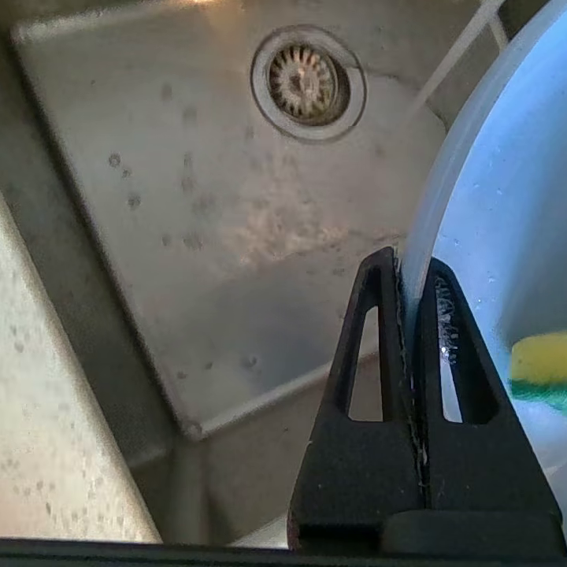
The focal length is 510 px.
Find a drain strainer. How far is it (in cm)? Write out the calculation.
Pixel: (307, 81)
Opposite edges: (259, 48), (357, 121)
Size in pixels = sqrt((357 - 259)**2 + (121 - 48)**2) = 122 px
Real size ~ 11.8 cm
Distance from the camera = focal length * real size / size in pixels = 510 * 11.8 / 122 = 49.3 cm
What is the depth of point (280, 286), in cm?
48.8
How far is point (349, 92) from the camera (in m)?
0.527
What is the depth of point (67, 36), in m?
0.435
